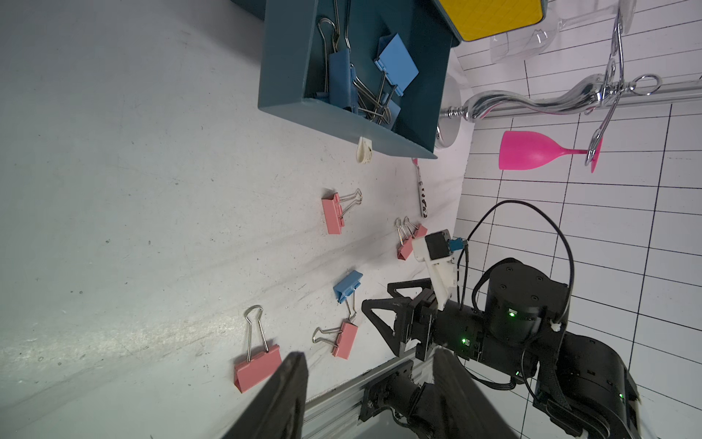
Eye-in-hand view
How far are you from the blue clip at column 344, row 288? Measure from the fingertips.
approximately 30.5 cm
how far away is the pink clip at column 335, row 214 from the camera in this shot
approximately 34.4 cm
left or right of the jaws: the pink clip at column 335, row 214
left
